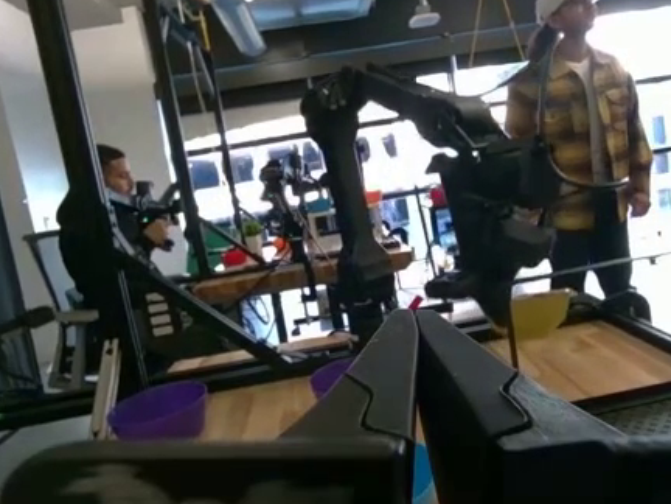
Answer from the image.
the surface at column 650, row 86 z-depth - 417.1 cm
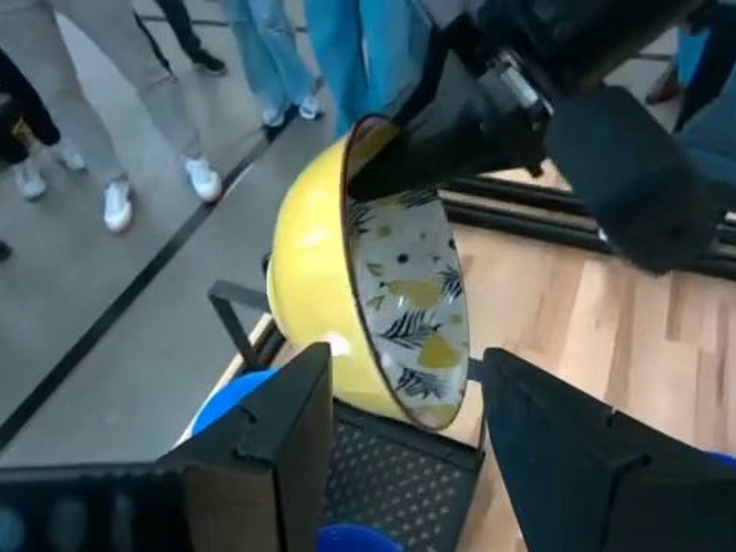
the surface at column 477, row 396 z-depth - 46.5 cm
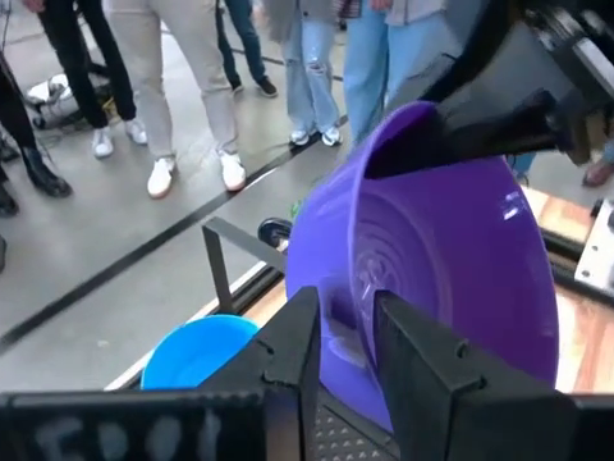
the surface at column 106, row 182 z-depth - 222.8 cm
